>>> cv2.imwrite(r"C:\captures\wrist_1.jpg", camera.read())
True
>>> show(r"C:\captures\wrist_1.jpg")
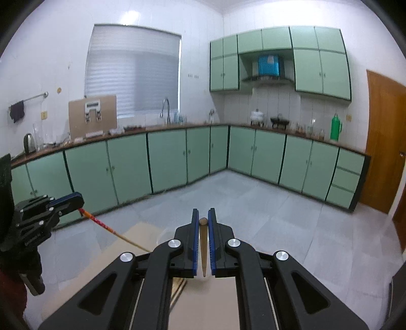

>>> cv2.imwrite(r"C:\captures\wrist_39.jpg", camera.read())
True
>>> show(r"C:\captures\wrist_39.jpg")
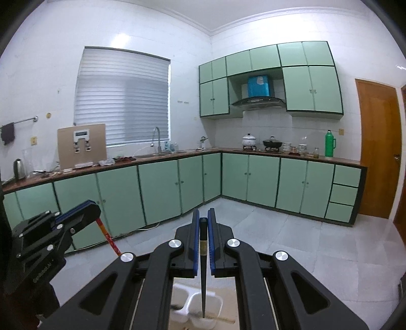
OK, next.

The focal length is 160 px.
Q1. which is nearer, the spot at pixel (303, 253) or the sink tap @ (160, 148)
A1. the spot at pixel (303, 253)

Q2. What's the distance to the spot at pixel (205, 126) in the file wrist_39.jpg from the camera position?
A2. 2.84 m

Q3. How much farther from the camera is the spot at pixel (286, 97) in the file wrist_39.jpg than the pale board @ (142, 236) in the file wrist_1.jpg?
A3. 1.11 m

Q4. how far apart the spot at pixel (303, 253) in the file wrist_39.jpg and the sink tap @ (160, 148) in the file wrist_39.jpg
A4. 2.07 m

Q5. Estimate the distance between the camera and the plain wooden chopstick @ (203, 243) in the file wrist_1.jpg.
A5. 0.12 m

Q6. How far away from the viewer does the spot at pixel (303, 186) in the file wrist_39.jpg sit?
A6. 1.62 m

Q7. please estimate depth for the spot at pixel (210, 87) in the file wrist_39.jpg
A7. 2.43 m

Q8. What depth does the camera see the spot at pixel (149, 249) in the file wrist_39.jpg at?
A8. 1.26 m

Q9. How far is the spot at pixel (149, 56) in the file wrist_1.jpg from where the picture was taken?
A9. 1.63 m

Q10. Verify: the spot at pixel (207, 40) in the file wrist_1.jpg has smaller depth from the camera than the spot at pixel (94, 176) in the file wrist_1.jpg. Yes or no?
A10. no

